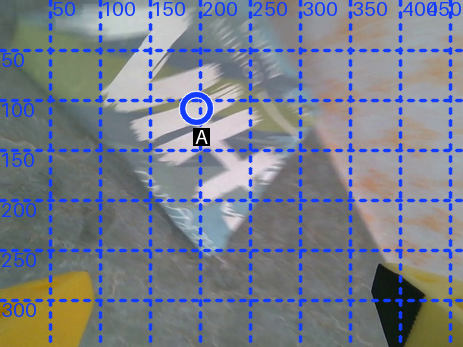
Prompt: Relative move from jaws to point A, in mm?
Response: 32 to the left, 15 up, 179 forward

